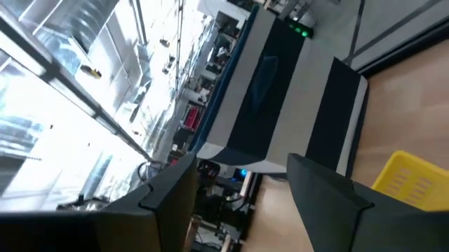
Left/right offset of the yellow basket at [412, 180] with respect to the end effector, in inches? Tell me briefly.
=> For the yellow basket at [412, 180]: 7.8 inches to the right.
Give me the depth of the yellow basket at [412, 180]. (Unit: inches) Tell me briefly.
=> Somewhere near 9.9 inches.
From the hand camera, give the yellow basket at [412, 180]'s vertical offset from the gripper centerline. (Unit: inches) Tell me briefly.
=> You need 3.6 inches down.
